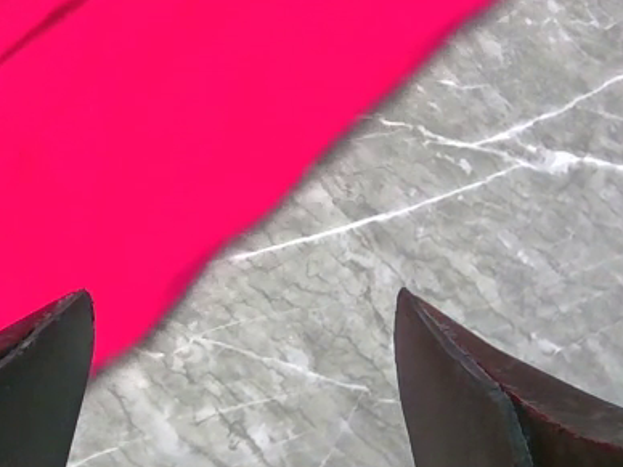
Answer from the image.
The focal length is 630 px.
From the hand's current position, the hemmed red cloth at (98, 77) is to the left.
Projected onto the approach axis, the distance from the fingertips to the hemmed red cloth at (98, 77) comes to 8.1 inches.
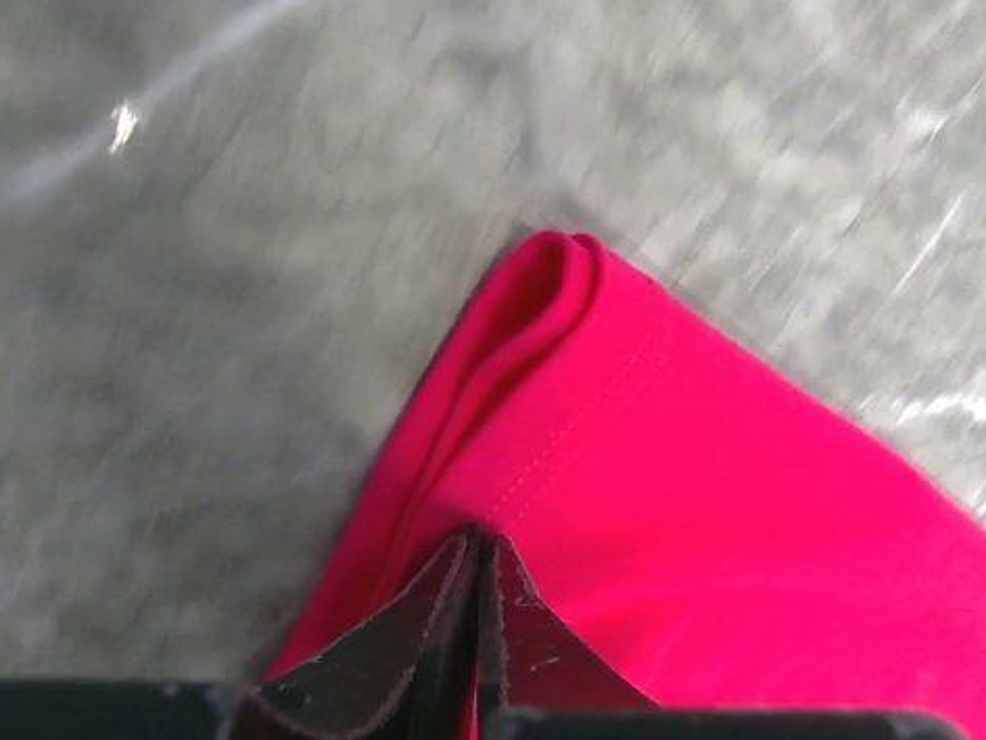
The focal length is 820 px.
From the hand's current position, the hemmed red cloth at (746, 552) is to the right.
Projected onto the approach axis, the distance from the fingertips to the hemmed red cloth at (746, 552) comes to 0.9 inches.
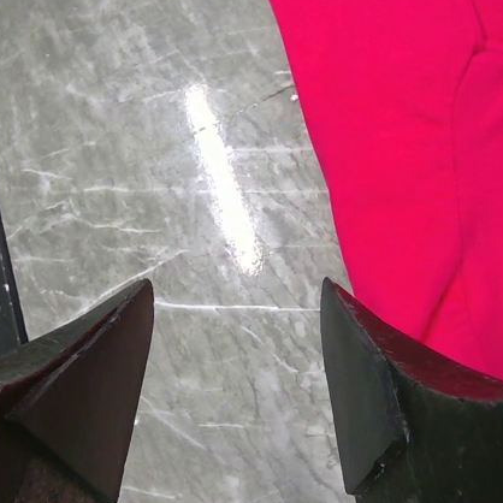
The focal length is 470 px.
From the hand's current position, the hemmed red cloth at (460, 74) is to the right.
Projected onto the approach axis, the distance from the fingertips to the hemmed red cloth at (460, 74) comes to 6.7 inches.
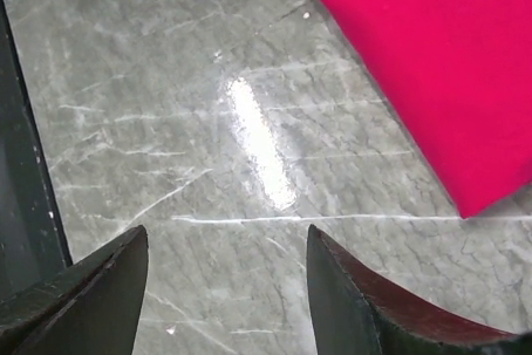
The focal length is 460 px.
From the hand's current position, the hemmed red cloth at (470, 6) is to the right.
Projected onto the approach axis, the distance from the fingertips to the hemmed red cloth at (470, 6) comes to 6.7 inches.
